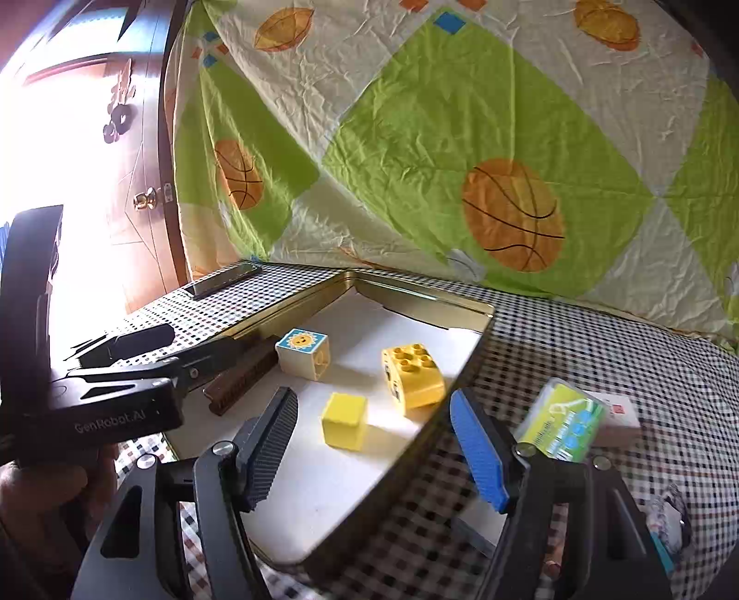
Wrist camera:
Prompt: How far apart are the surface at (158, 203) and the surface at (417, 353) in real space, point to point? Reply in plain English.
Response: ~79.1cm

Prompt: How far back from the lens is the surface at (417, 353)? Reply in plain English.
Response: 21.6cm.

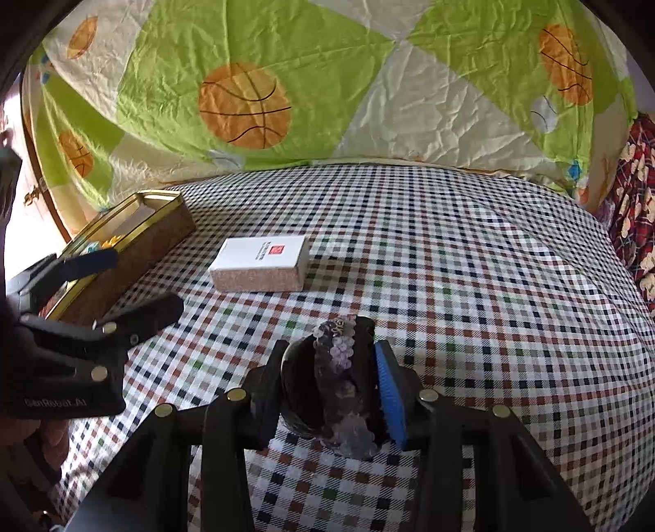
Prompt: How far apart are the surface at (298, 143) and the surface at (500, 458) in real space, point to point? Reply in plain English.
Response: ~40.8cm

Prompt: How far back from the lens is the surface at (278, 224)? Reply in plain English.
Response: 26.9cm.

